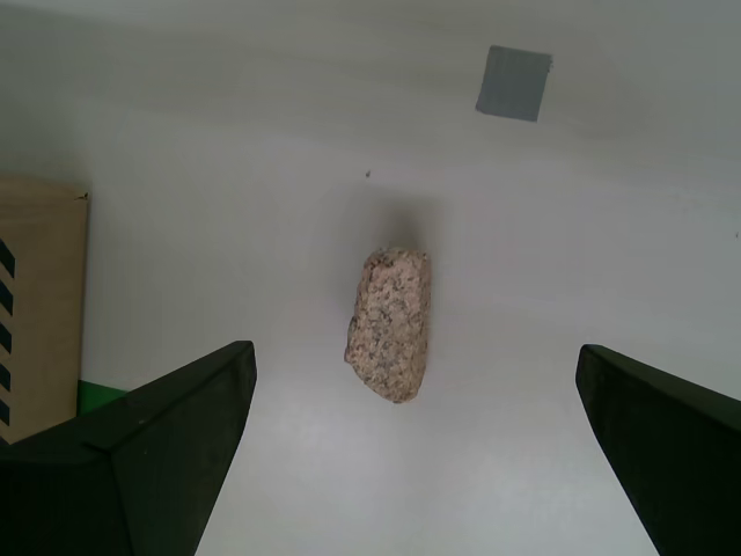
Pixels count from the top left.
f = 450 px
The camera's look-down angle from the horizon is 78°.
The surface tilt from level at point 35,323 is 88°.
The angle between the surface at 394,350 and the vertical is 50°.
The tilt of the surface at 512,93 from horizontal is 0°.
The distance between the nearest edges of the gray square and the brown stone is 2.4 inches.
